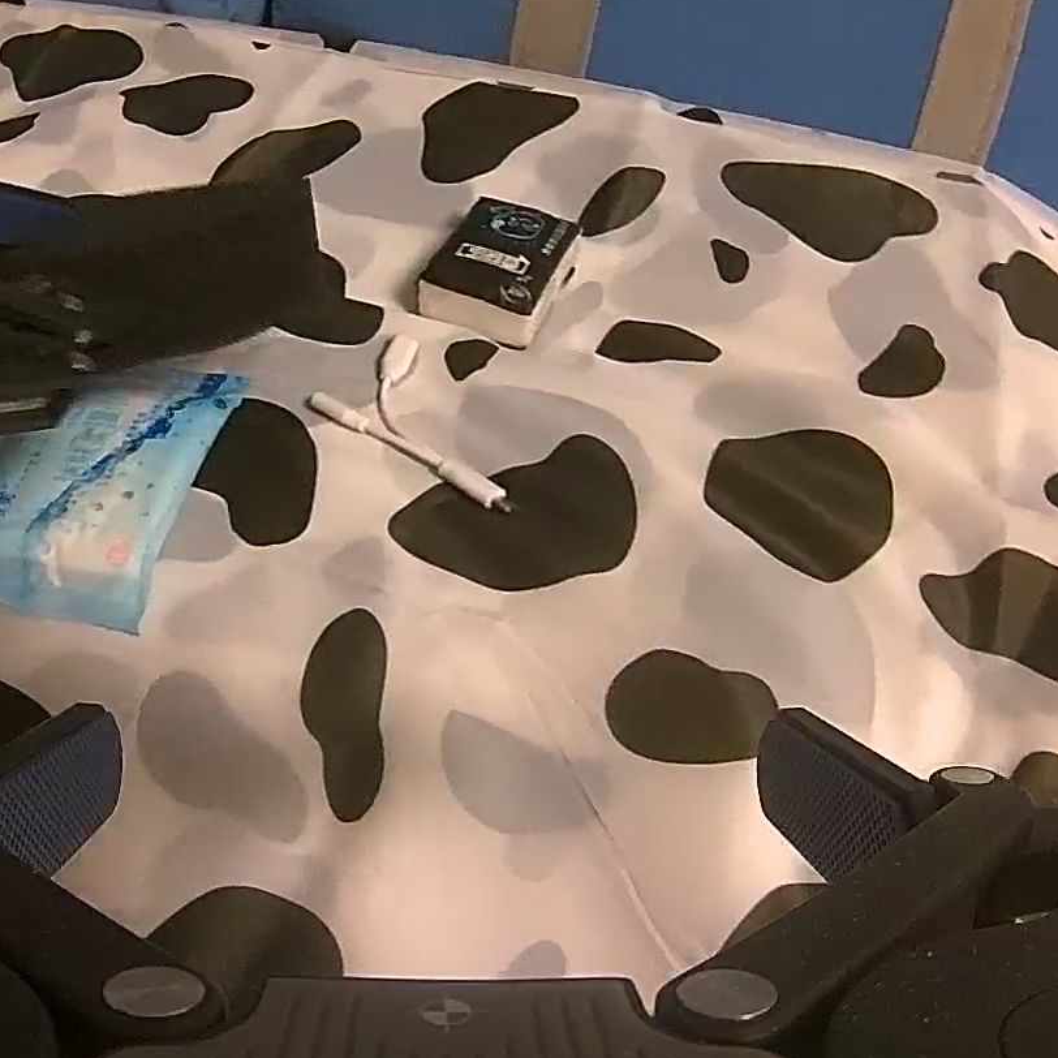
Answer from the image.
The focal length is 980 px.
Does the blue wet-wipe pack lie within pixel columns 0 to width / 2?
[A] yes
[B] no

A

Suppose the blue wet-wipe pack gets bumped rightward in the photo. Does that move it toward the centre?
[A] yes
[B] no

A

